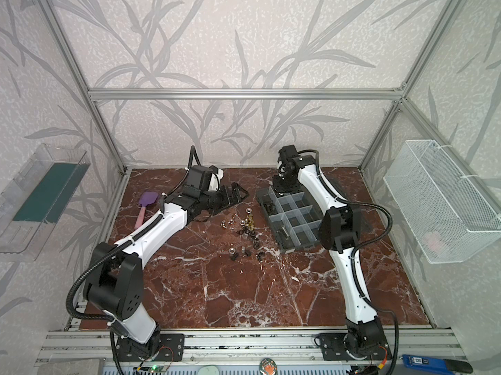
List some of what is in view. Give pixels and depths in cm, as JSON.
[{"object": "brass wing nut", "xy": [251, 224], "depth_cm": 102.4}, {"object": "white wire mesh basket", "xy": [445, 222], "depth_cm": 78.7}, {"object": "blue black handheld tool", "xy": [443, 366], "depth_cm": 68.8}, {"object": "aluminium base rail", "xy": [186, 356], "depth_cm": 74.3}]
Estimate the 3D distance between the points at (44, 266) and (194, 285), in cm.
46.7
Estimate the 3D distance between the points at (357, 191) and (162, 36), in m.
1.006
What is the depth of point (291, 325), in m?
0.796
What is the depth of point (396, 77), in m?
0.943
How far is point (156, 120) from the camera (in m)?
1.083
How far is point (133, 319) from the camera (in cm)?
54.6
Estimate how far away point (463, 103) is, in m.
0.748
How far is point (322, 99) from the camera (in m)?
1.023
